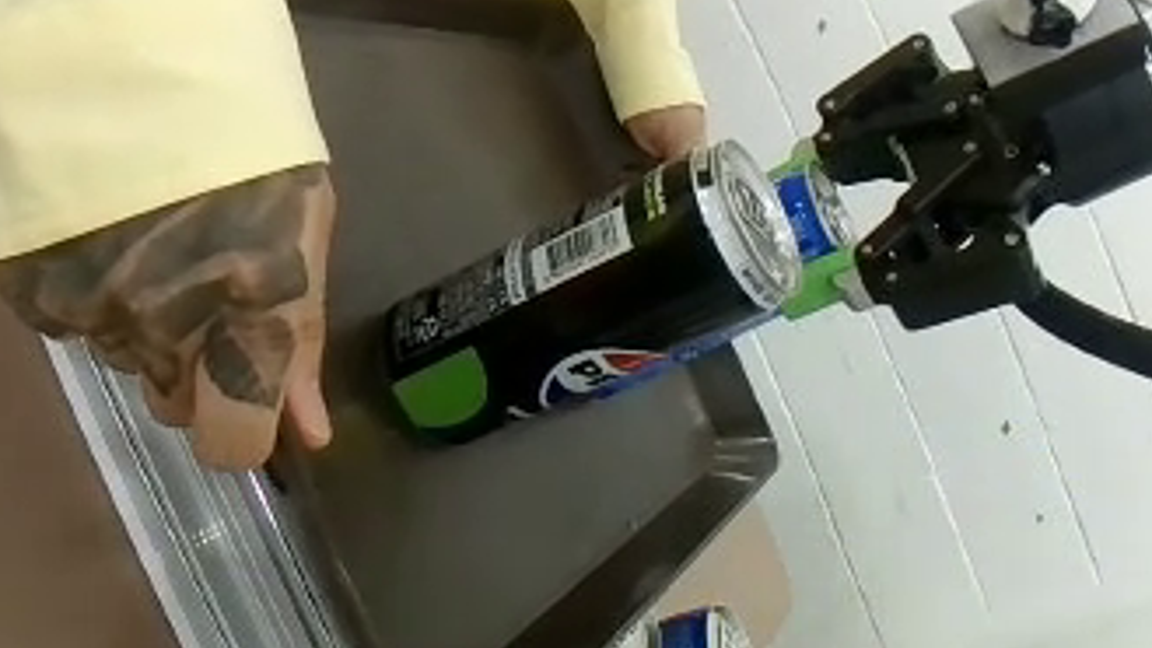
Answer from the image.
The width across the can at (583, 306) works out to 59 mm.
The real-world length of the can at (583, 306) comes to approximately 153 mm.
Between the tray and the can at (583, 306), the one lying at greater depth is the tray.
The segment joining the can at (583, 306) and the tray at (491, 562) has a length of 118 mm.
